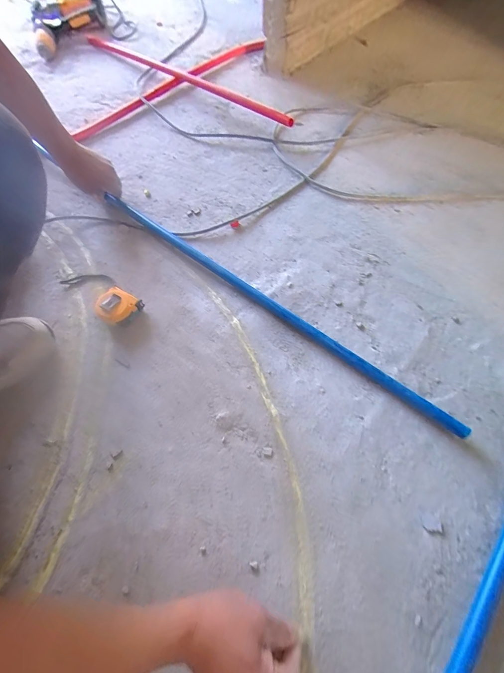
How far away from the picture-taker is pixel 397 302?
21.00 inches

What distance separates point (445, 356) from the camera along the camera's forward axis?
0.48 meters

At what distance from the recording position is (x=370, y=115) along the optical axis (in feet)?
2.72

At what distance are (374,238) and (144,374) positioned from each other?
54.0 cm

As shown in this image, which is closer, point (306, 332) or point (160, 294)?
point (306, 332)

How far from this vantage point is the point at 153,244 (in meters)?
0.62

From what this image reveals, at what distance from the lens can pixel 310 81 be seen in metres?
0.96

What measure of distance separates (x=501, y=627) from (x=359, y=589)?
0.546 ft

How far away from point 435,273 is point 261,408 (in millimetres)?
436

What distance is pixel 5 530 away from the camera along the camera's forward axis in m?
0.38

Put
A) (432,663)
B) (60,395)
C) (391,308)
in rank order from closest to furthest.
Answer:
(432,663), (60,395), (391,308)

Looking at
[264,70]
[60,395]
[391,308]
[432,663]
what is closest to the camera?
[432,663]

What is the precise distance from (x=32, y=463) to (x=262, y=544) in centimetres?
35.5

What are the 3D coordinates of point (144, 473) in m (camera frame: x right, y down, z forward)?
(-0.158, 0.200, 0.417)

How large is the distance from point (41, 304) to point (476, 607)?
80.6 centimetres

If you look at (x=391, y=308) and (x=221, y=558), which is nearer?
(x=221, y=558)

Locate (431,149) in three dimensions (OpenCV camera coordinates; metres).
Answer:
(0.479, -0.499, 0.762)

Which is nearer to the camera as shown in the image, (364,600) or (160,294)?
(364,600)

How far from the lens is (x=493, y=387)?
0.46 meters

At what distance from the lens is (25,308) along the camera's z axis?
0.54 metres

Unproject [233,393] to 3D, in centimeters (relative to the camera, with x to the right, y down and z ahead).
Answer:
(-3.0, 9.1, 46.0)

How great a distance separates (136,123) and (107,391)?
80.2 cm

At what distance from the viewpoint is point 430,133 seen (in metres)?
0.77
